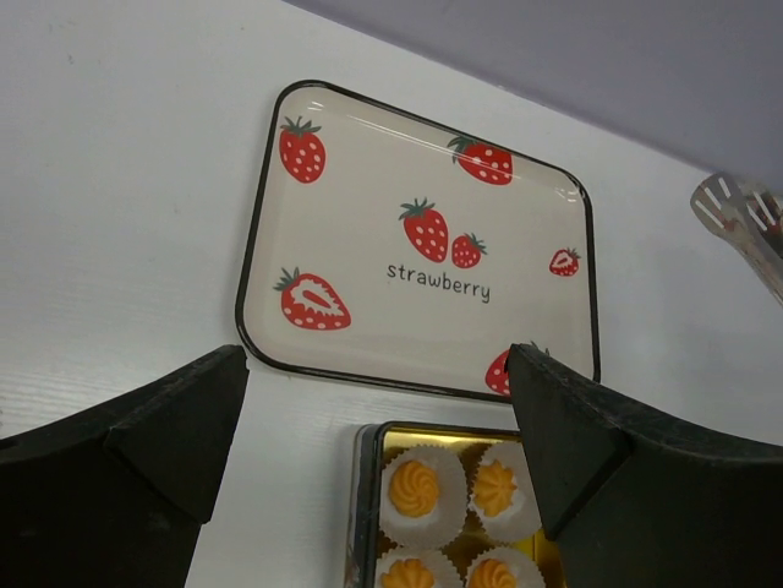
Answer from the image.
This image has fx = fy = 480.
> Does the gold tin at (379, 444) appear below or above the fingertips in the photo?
Below.
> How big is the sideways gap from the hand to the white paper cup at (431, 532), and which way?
Right: 3.4cm.
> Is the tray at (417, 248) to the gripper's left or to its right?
Right.
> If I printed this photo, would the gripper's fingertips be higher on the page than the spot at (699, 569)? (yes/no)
Yes.
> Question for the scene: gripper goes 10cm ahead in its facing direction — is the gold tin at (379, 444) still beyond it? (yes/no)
No.
